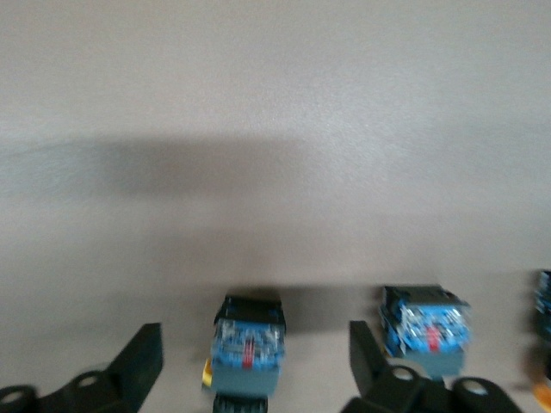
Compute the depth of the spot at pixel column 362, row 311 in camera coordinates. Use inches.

7.4 inches

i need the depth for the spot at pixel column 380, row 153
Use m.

0.175 meters

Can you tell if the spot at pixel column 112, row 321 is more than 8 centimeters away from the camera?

yes

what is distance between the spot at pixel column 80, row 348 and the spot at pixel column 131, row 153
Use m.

0.115 meters

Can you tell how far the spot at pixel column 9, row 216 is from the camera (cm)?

17.4 centimeters

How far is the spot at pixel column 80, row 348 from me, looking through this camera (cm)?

18.8 centimeters

